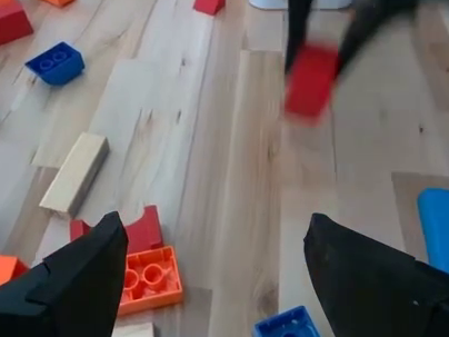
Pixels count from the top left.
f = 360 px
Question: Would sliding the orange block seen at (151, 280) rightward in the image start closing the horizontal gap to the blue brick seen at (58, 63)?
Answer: No

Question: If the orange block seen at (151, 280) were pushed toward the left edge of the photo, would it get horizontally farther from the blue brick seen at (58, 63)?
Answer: No

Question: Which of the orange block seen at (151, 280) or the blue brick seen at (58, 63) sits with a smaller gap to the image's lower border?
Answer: The orange block

